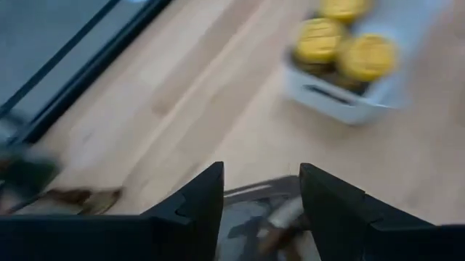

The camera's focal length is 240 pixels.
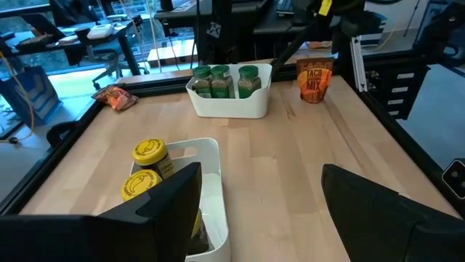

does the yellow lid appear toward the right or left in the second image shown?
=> left
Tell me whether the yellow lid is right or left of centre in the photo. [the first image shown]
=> right
